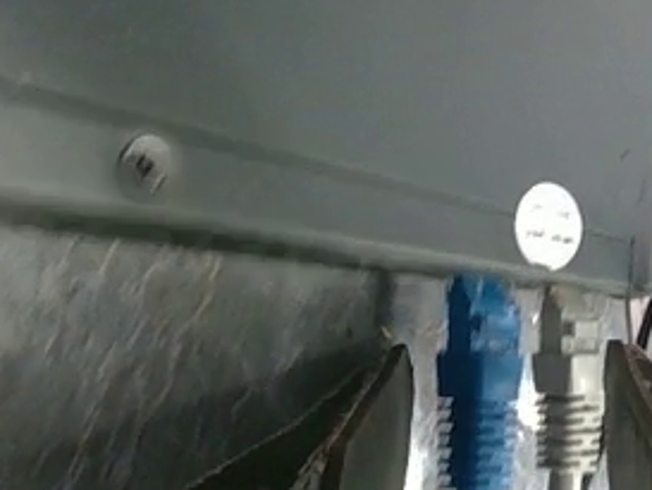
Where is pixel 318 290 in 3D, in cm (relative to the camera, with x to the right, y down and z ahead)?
(-0.1, 0.7, 14.4)

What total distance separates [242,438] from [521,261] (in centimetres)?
4.7

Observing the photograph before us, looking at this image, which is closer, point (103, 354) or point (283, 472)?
point (283, 472)

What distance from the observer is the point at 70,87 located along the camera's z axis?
0.277 ft

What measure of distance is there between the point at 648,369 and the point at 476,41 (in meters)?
0.051

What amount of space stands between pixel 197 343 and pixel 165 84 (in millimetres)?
45

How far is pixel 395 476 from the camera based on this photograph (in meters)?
0.137

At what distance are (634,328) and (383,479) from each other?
115 mm

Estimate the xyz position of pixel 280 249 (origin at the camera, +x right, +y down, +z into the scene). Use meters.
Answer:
(-0.005, 0.001, 0.111)

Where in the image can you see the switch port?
[517, 288]

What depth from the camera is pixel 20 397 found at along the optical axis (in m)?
0.110

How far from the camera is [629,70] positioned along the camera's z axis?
0.164m

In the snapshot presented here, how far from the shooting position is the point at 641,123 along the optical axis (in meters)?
0.168

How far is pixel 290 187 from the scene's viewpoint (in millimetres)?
103

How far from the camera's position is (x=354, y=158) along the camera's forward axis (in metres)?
0.111

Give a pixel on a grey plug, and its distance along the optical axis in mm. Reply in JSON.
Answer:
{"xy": [564, 395], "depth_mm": 165}

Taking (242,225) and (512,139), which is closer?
(242,225)

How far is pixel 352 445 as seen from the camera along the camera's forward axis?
0.103m

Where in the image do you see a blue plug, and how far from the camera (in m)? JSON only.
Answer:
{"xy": [483, 364], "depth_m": 0.143}

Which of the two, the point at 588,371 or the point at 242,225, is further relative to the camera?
the point at 588,371
